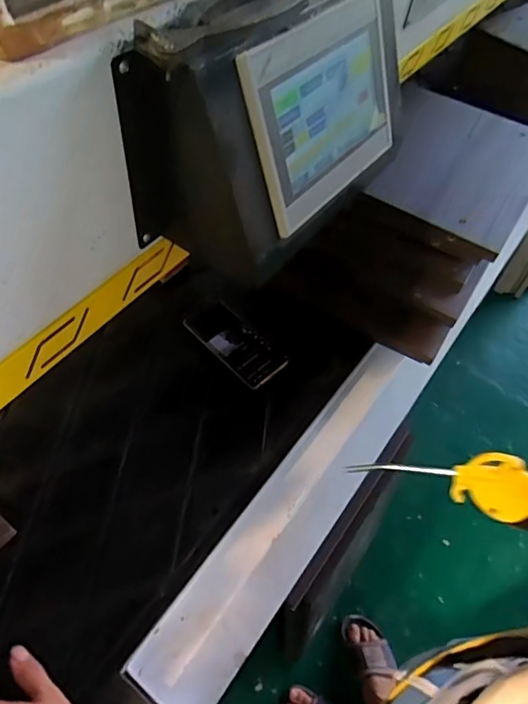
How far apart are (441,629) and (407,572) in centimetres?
15.2

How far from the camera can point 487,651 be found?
47.3cm

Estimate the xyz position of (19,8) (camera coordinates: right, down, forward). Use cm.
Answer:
(-15.2, -21.4, 29.4)

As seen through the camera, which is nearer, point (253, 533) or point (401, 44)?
point (253, 533)

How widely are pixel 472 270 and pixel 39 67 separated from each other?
60.9cm

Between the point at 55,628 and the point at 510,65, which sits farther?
the point at 510,65

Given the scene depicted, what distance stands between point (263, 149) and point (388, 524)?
4.172 feet

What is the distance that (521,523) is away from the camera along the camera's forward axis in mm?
418

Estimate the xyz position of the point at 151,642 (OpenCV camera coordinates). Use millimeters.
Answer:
(-129, 328, 558)

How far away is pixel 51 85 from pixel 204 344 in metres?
0.475

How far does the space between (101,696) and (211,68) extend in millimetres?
585

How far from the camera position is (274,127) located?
0.394m

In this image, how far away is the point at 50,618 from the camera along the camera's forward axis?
1.749 ft

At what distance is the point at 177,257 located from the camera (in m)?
0.501

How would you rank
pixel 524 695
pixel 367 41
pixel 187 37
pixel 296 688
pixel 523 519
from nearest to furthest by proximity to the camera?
1. pixel 187 37
2. pixel 524 695
3. pixel 523 519
4. pixel 367 41
5. pixel 296 688

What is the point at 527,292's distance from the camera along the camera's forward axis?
212.3cm

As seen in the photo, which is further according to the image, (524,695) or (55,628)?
(55,628)

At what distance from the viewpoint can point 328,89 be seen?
437 millimetres

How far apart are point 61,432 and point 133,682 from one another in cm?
31.0

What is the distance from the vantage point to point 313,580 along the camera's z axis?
0.865 metres

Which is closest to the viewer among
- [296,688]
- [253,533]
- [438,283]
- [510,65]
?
[253,533]

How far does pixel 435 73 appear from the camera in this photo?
1.024 metres

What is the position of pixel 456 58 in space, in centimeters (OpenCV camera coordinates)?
(39.3, -60.4, 102.8)
